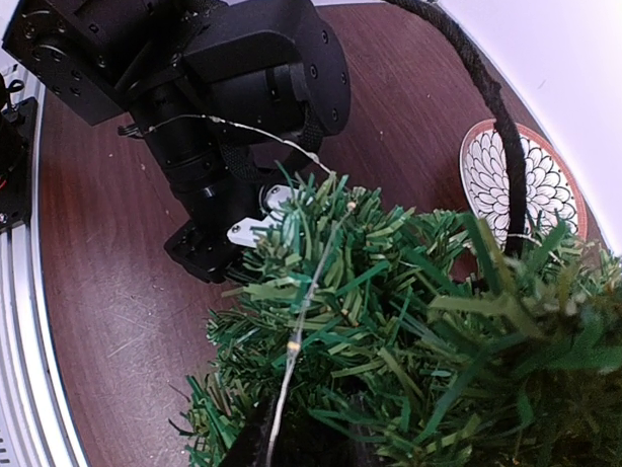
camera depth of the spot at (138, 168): 13 inches.
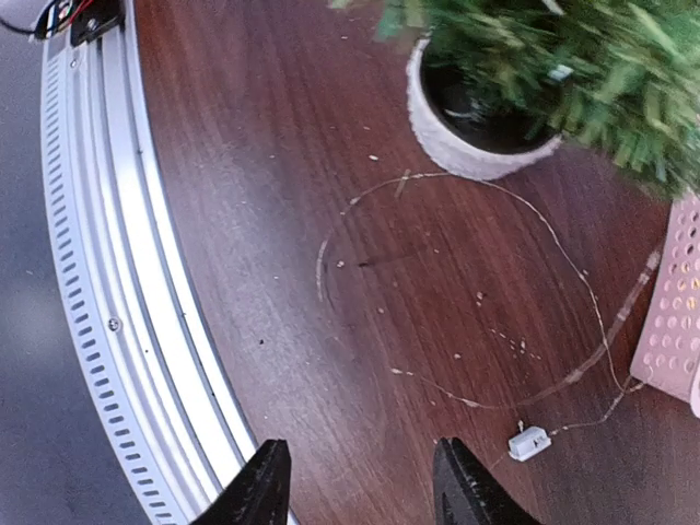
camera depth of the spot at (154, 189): 10 inches.
